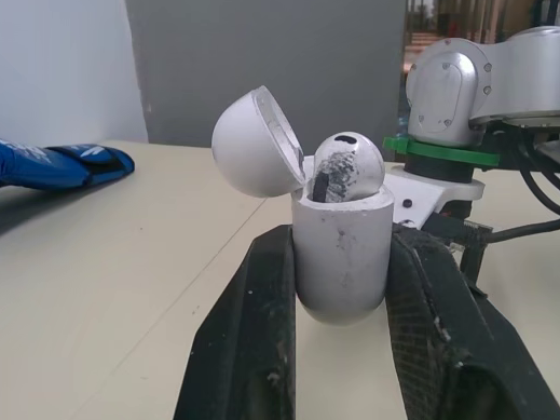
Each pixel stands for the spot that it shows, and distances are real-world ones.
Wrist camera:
the spot at pixel (188, 378) distance from the spot at pixel (326, 312):
32 millimeters.
earbud case position in the image:
(339, 256)
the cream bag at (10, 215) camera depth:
Not in the image.
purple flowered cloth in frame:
NO.
the spot at pixel (494, 141) vs the lid at (256, 141) depth delta:
184 millimeters.
